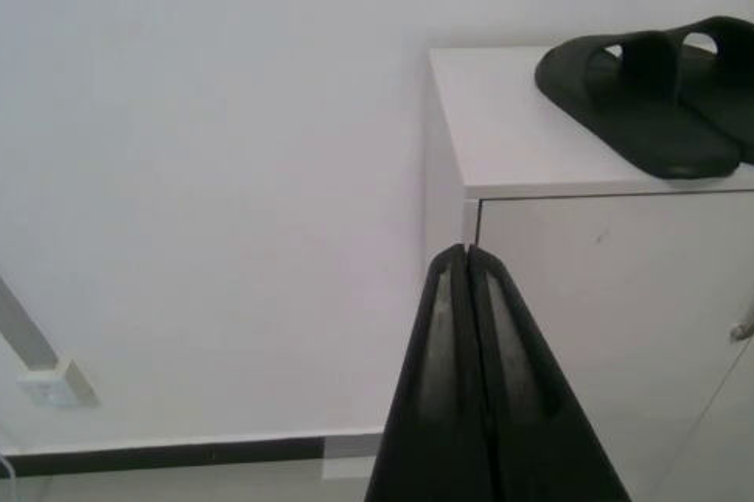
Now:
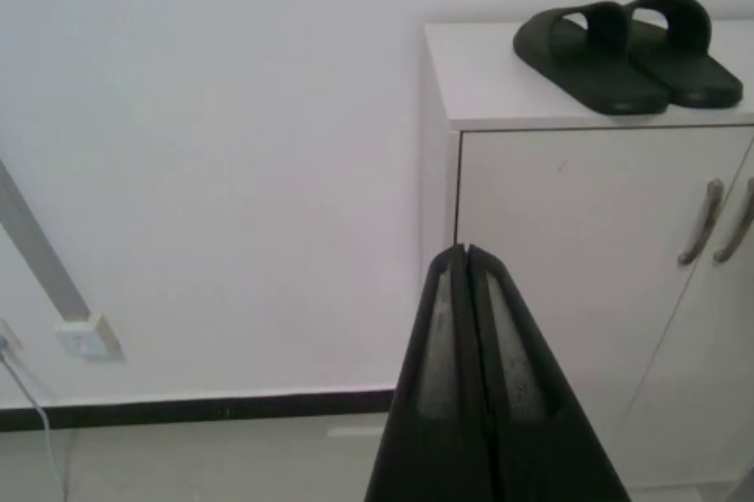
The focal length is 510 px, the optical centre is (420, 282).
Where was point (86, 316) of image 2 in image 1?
[53, 363]
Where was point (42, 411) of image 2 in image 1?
[5, 460]
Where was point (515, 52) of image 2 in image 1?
[538, 87]
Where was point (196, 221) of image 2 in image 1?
[171, 263]
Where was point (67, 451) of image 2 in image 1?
[39, 498]
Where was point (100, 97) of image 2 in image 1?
[55, 129]
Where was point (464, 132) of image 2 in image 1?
[483, 201]
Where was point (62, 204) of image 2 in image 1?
[19, 246]
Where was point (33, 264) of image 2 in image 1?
out of view
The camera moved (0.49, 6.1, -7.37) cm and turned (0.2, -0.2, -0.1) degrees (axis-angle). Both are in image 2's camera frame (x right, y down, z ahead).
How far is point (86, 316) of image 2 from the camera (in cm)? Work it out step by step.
Match in image 1: (53, 363)
Lens distortion: small
With the camera's turn undone = (53, 363) rotated by (-0.2, 0.2, 0.1) degrees = (55, 364)
Disparity in y = 364 - 316 = 48 px
Pixels from centre = 364 - 282 = 82 px
Depth = (focal length × move down - pixels from centre × move ahead) / disparity = (510 × 6.1 - 82 × (-7.37)) / 48 = (3111 - (-604.34)) / 48 = 3715.34 / 48 = 77.4 cm
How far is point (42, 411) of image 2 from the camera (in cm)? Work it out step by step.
Match in image 1: (5, 460)
Lens distortion: small
With the camera's turn undone = (5, 460) rotated by (-0.2, 0.2, 0.1) degrees = (7, 461)
Disparity in y = 461 - 411 = 50 px
Pixels from centre = 461 - 282 = 179 px
Depth = (focal length × move down - pixels from centre × move ahead) / disparity = (510 × 6.1 - 179 × (-7.37)) / 50 = (3111 - (-1319.23)) / 50 = 4430.23 / 50 = 88.6 cm
